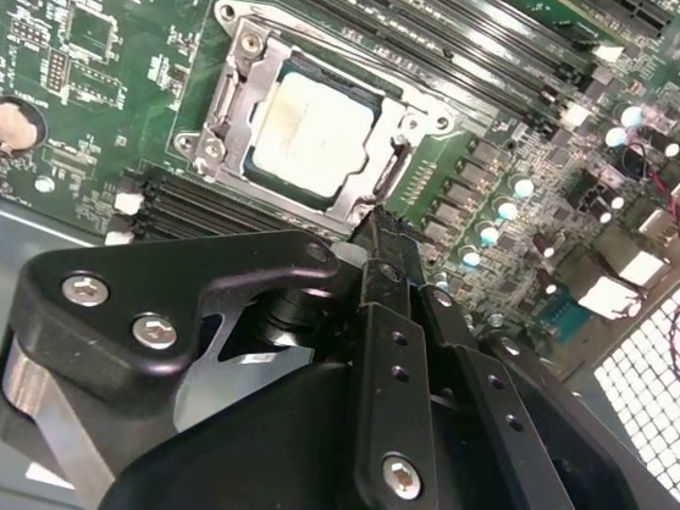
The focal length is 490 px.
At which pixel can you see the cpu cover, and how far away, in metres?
(236, 115), 0.196 metres

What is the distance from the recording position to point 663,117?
0.199m

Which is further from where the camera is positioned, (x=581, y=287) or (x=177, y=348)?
(x=581, y=287)

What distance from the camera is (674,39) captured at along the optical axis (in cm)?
18.3

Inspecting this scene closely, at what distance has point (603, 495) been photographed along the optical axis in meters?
0.085

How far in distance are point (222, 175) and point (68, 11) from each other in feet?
0.267

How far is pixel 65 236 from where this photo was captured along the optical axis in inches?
8.94

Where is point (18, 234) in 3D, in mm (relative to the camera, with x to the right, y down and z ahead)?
(-142, -9, 216)

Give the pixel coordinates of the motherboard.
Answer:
(84,83)

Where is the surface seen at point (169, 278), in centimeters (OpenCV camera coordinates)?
(-2.8, 0.4, 8.1)

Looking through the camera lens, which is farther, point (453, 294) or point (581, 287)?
point (453, 294)

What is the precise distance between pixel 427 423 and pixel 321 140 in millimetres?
147

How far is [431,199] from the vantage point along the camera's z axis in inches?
8.67

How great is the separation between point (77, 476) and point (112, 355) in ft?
0.059

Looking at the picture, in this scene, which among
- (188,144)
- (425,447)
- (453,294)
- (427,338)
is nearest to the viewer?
(425,447)

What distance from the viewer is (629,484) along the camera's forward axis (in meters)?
0.082

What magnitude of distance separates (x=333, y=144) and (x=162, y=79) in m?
0.073

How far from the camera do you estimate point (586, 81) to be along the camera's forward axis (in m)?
0.177

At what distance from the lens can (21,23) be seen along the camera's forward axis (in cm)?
18.6
